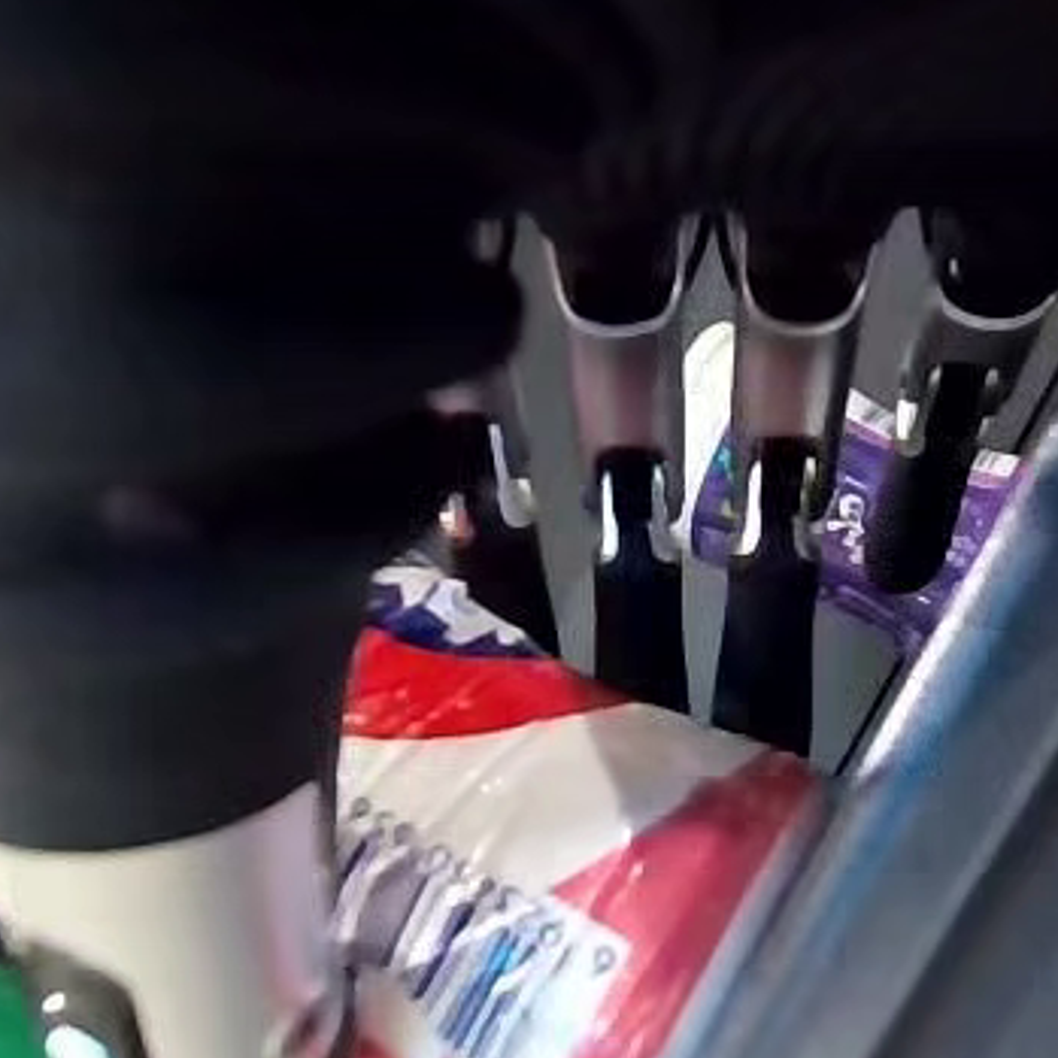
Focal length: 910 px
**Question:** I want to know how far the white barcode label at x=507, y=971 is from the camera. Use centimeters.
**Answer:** 9.4cm.

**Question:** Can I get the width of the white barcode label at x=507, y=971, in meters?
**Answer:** 0.022m.

